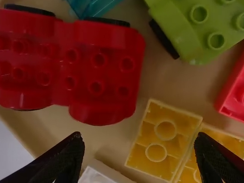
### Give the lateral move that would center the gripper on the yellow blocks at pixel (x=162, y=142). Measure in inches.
In the left-right direction, the yellow blocks at pixel (x=162, y=142) is displaced from the claw by 0.6 inches right.

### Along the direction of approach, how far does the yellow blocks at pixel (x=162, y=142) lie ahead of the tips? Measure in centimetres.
To be level with the yellow blocks at pixel (x=162, y=142), the gripper must still advance 0.7 centimetres.

